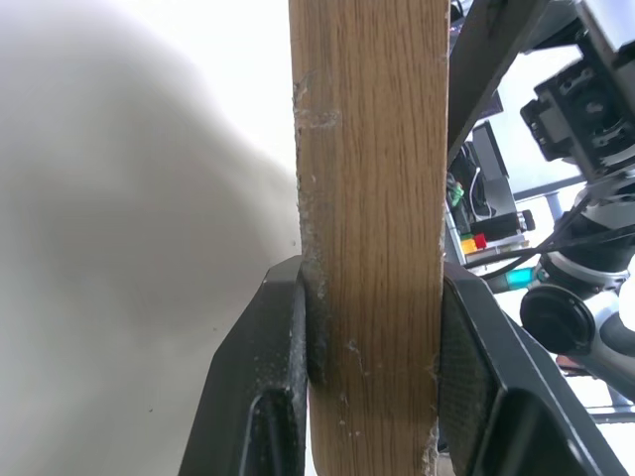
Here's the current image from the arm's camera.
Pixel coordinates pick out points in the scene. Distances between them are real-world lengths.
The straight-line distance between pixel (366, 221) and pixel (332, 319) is 2.0 cm.
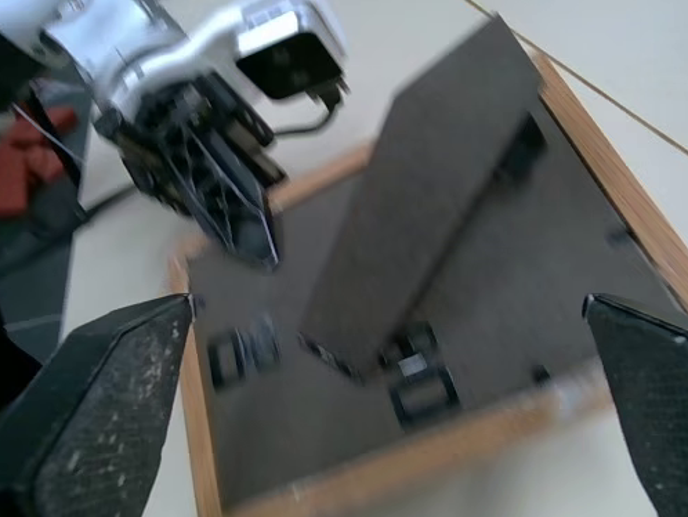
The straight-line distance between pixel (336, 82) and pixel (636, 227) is 14.0 cm.
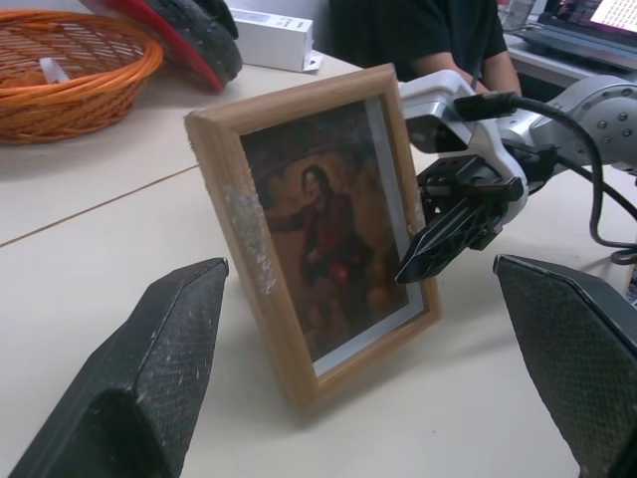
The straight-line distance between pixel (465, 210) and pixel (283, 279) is 12.1 cm.
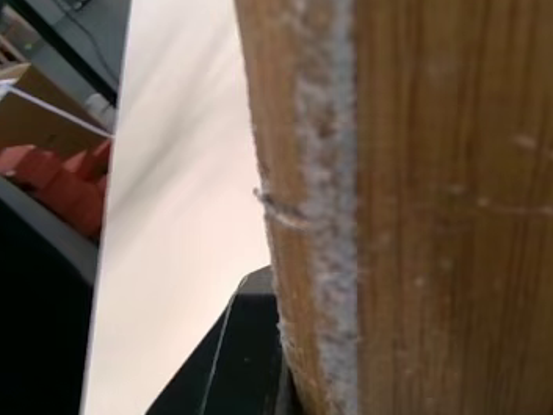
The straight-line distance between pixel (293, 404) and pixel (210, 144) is 27.0 cm.
